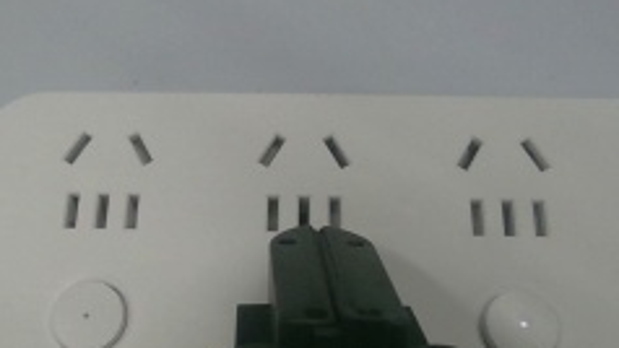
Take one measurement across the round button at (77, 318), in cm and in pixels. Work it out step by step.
Physical size ≈ 1.5 cm
Edges: (50, 318), (126, 318)
Size in pixels = 126 − 50 = 76 px
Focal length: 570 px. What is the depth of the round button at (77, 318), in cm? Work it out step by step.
Distance = focal length × physical size ÷ size in pixels = 570 × 1.5 ÷ 76 = 11.2 cm
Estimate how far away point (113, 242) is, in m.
0.116
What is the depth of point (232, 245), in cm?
11.5
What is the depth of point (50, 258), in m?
0.115
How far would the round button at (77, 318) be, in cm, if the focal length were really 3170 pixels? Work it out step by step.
Distance = focal length × physical size ÷ size in pixels = 3170 × 1.5 ÷ 76 = 62.6 cm
